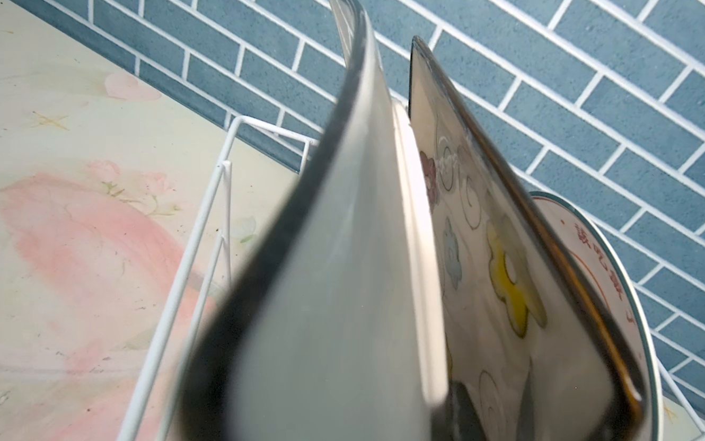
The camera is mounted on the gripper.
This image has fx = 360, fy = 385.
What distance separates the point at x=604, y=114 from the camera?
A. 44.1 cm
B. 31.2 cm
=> B
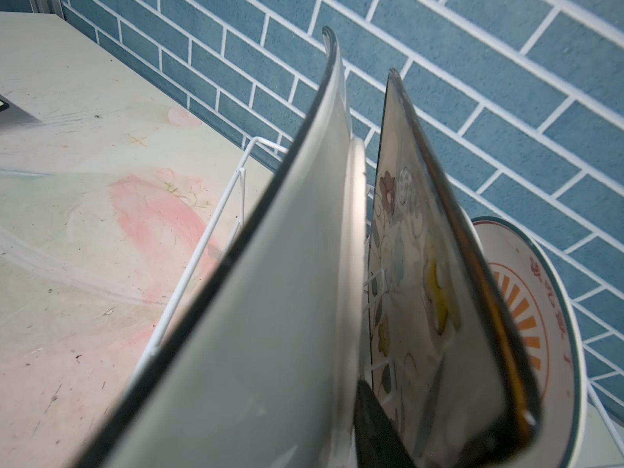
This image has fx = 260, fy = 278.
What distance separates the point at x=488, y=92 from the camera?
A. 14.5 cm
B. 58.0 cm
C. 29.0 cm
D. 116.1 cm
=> C
